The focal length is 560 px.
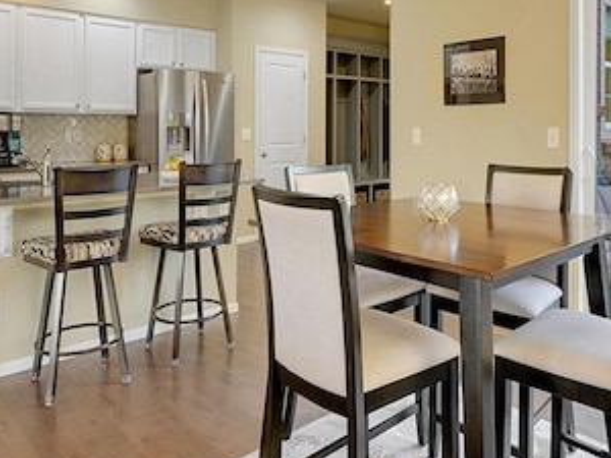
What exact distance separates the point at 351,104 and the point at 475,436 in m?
6.69

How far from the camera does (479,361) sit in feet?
4.68

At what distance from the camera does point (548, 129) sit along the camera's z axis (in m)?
3.20

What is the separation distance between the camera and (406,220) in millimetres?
2078

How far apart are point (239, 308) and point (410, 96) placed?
76.4 inches

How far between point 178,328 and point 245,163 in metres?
3.22

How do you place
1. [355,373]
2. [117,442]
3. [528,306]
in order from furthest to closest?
[117,442]
[528,306]
[355,373]

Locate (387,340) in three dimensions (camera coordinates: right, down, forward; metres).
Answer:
(0.24, 0.30, 1.63)

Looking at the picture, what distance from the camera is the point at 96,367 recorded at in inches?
126

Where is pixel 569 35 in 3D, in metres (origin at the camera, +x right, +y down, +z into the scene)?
(1.54, -1.12, 2.99)

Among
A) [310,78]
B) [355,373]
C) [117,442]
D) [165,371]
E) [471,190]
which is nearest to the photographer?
[355,373]

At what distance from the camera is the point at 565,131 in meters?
3.12

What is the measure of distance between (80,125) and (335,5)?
3.32 meters

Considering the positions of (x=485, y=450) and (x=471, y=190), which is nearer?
(x=485, y=450)

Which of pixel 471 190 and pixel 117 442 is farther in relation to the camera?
pixel 471 190

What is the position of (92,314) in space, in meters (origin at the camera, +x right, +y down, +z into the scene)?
(-1.19, 0.44, 3.44)

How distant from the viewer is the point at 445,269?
4.59 feet

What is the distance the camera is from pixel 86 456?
2410 mm

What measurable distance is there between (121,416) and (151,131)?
3.29m

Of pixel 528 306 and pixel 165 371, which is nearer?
pixel 528 306

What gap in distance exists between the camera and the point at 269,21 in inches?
238

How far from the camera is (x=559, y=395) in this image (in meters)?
1.54

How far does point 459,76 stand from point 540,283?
188 cm
